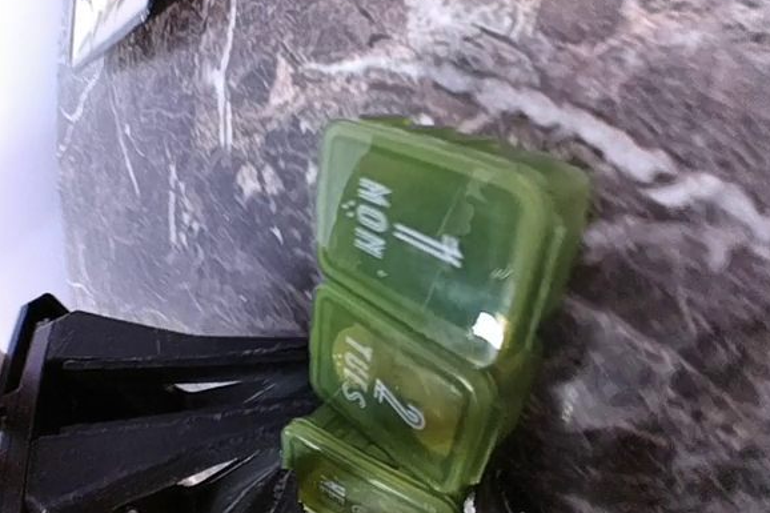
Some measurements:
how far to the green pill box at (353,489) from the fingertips 16 millimeters
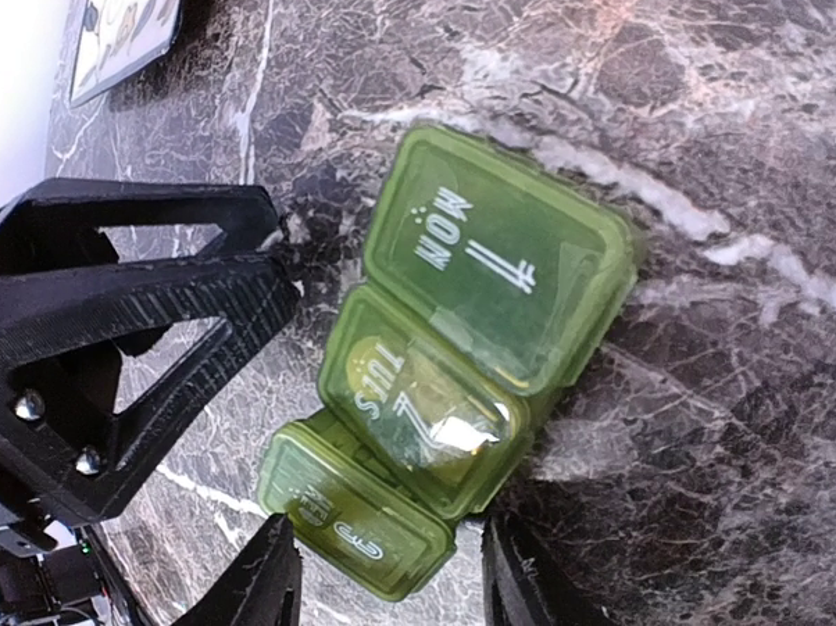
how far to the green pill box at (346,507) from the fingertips 18 millimeters
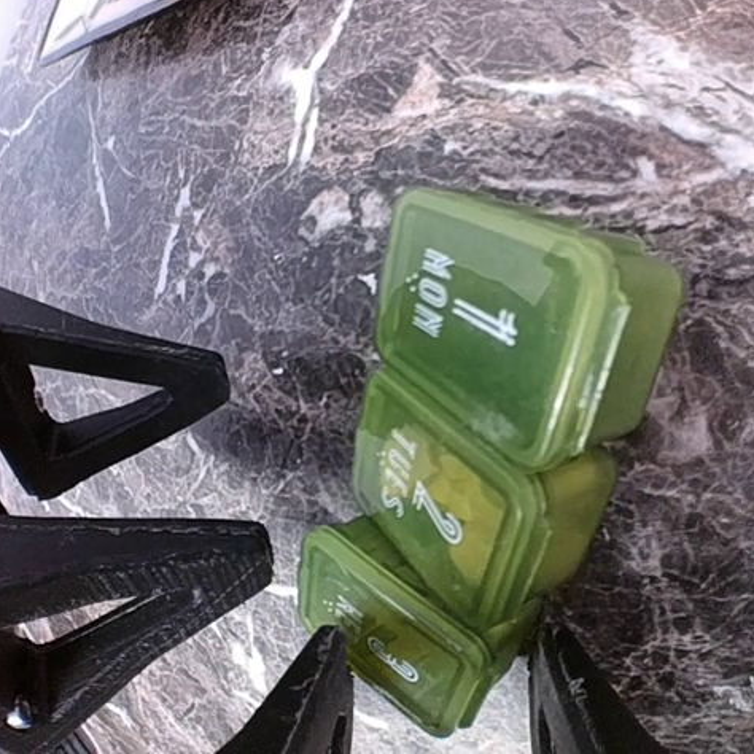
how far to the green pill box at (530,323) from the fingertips 65 millimeters
